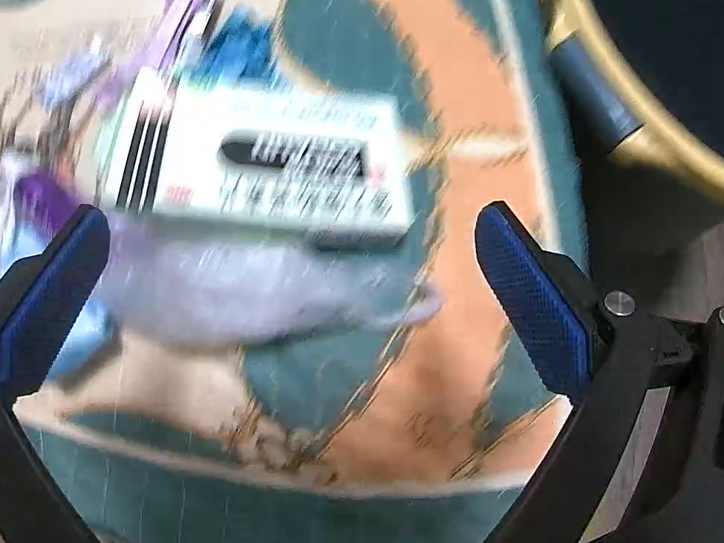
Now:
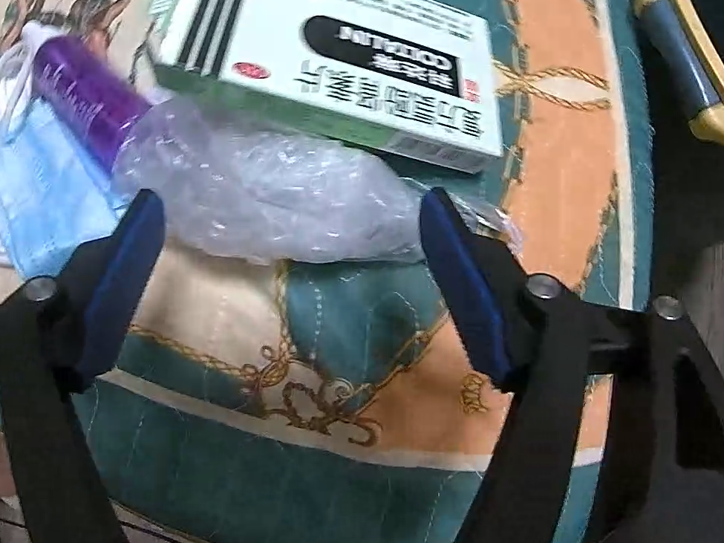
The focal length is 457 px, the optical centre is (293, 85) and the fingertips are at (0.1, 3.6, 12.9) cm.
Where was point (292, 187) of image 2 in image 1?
[230, 281]
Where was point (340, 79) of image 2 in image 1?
[256, 185]
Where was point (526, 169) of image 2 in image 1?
[448, 229]
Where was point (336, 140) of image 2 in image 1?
[263, 235]
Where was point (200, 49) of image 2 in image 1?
[136, 182]
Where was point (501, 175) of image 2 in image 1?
[422, 239]
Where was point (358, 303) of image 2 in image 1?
[305, 368]
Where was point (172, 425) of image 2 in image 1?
[171, 480]
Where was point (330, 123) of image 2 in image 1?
[252, 224]
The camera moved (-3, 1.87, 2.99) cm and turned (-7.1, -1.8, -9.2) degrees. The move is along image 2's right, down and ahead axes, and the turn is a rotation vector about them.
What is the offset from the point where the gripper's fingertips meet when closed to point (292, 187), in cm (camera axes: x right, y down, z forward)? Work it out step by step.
Same point in image 1: (230, 281)
Lens distortion: too large to triangulate
Depth by eye: about 14.3 cm
Right of the camera = (x - centre x) * depth / focal length = (292 - 293) * 14.3 / 457 = 0.0 cm
Down from the camera = (y - centre y) * depth / focal length = (187 - 85) * 14.3 / 457 = 3.2 cm
Offset = (right, down, depth) - fingertips = (0.0, 3.2, 14.3) - (0.1, 3.6, 12.9) = (-0.1, -0.4, 1.4) cm
Between the fingers? maybe
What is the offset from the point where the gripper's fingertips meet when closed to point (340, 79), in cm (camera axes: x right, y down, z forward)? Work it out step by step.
Same point in image 1: (256, 185)
Lens distortion: small
Corrected for the turn = (256, 185) rotated by (7.1, 1.8, 9.2) degrees = (260, 121)
Shift in x = 260 - 340 = -80 px
Pixels from centre = 260 - 293 = -33 px
Depth = (focal length * move right - pixels from centre * move ahead) / shift = (457 * (-3) - (-33) * 2.99) / (-80) = (-1371 - (-98.67)) / (-80) = -1272.33 / (-80) = 15.9 cm
Right of the camera = (x - centre x) * depth / focal length = (340 - 293) * 15.9 / 457 = 1.6 cm
Down from the camera = (y - centre y) * depth / focal length = (79 - 85) * 15.9 / 457 = -0.2 cm
Offset = (right, down, depth) - fingertips = (1.6, -0.2, 15.9) - (0.1, 3.6, 12.9) = (1.5, -3.8, 3.0) cm
Between the fingers? no
